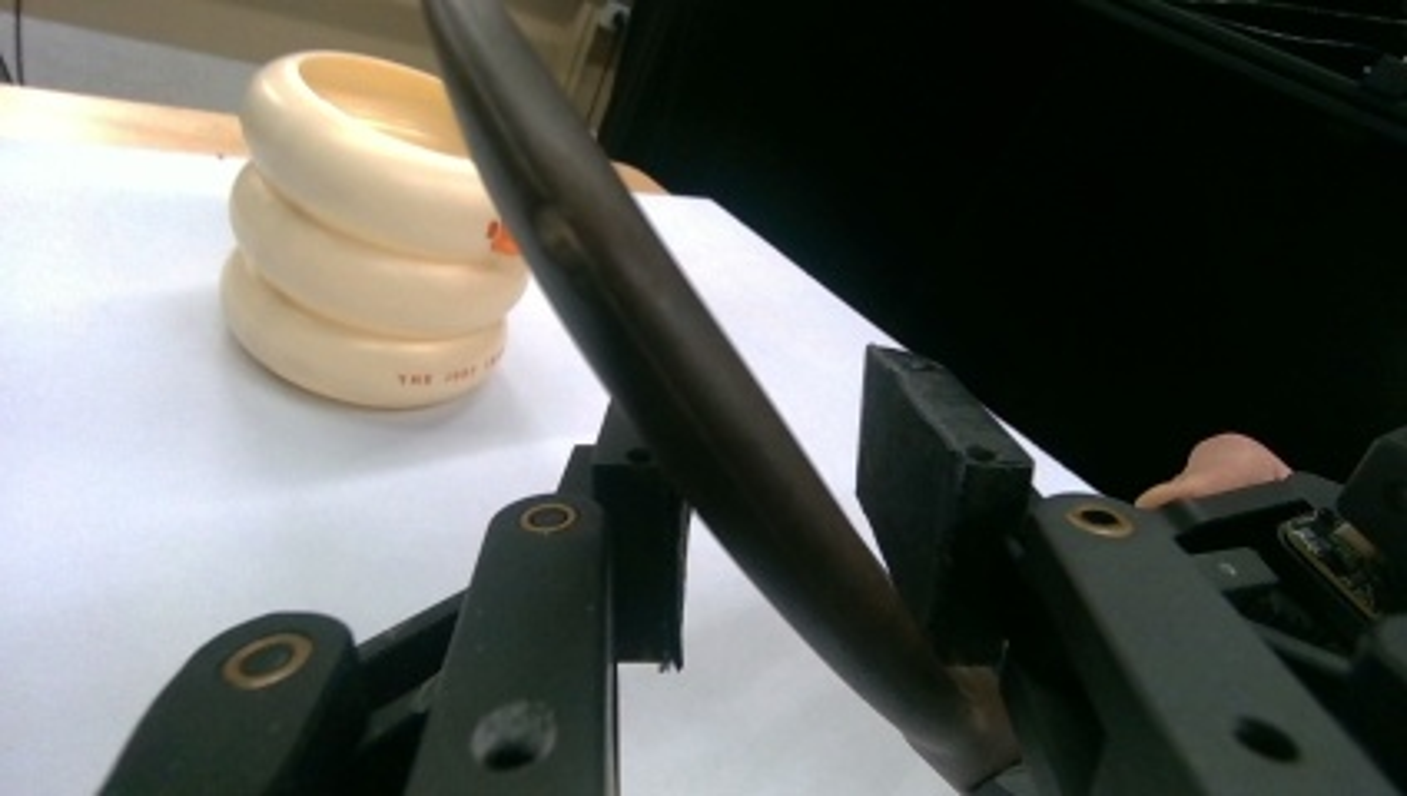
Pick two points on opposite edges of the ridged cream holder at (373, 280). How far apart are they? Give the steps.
Actual size ≈ 12.8 cm
Edge pixels: (358, 404), (399, 65)
Size in pixels = √((399 − 358)² + (404 − 65)²) = 341 px
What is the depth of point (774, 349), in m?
0.462
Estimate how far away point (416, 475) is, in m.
0.252
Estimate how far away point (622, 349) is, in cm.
6.2
